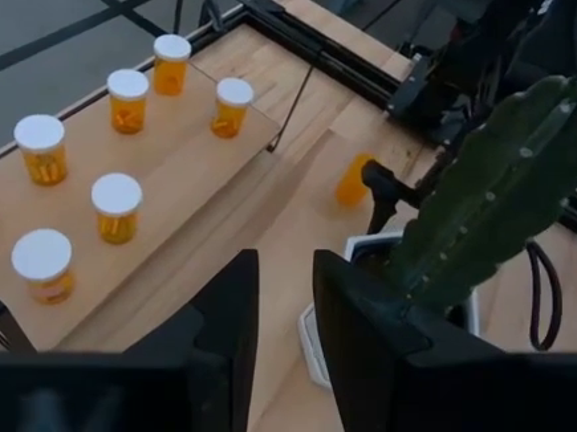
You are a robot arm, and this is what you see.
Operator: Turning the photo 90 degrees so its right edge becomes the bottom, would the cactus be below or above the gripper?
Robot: below
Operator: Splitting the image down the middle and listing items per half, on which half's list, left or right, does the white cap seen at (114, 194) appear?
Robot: left
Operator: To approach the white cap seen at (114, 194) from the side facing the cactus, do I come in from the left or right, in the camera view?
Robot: right
